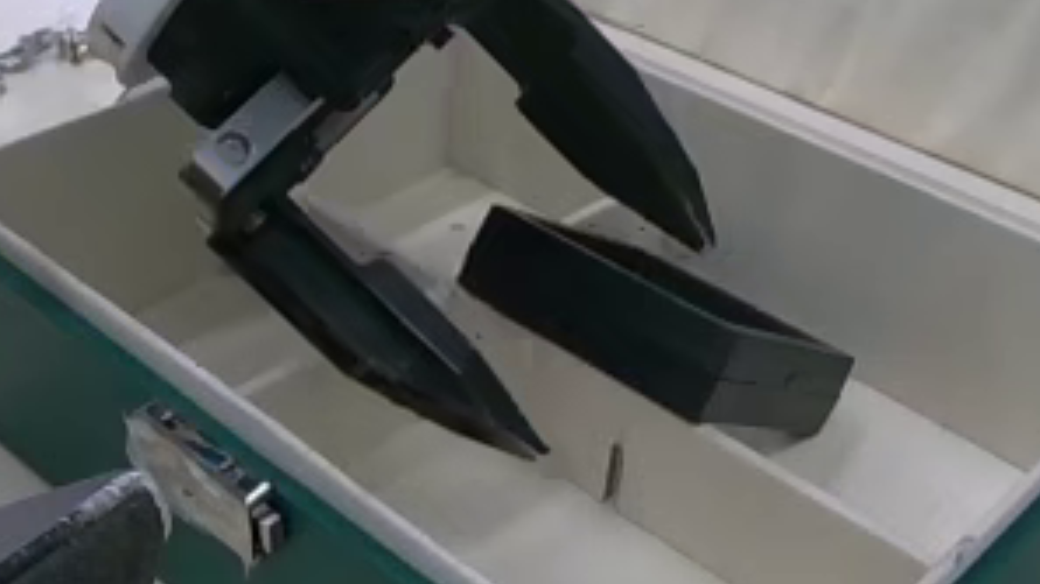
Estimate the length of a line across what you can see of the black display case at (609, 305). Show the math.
Physical size ≈ 8.8 cm
Edges: (478, 236), (825, 418)
Size in pixels = √((825 − 478)² + (418 − 236)²) = 392 px
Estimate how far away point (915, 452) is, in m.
0.326
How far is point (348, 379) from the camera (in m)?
0.279
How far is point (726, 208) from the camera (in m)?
0.350
